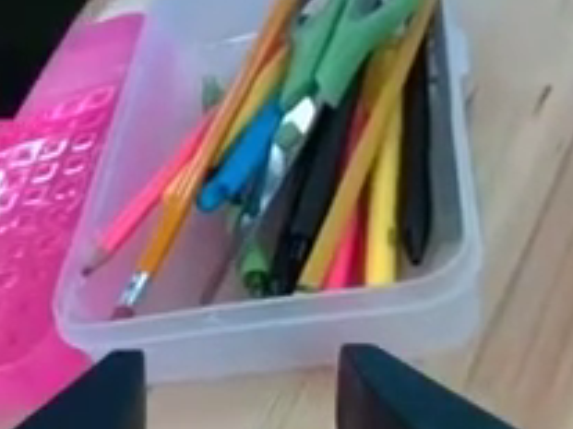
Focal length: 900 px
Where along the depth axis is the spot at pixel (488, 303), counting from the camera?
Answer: About 0.281 m from the camera.
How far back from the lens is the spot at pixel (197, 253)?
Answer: Close to 0.319 m.
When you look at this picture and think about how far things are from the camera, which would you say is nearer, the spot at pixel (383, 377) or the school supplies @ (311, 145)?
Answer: The spot at pixel (383, 377) is the nearer one.
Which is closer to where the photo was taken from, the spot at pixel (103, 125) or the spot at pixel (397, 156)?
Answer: It looks like the spot at pixel (397, 156) is nearer.
